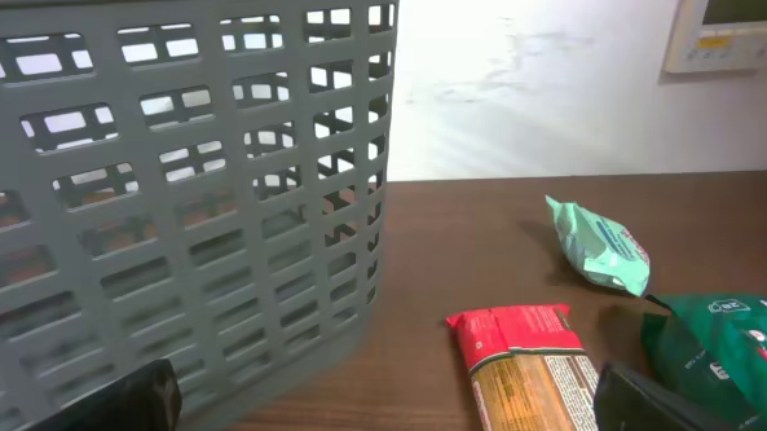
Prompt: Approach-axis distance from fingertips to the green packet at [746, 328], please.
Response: 4.7 inches

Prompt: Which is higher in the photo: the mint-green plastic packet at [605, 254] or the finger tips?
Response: The mint-green plastic packet at [605, 254]

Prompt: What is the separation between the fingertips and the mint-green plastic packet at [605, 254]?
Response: 12.8 inches

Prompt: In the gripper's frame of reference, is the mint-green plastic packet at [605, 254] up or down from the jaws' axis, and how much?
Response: Down 3.9 inches

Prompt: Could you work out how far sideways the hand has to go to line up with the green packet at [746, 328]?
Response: Right 8.0 inches

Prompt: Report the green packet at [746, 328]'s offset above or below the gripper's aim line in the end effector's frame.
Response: Down 3.1 inches

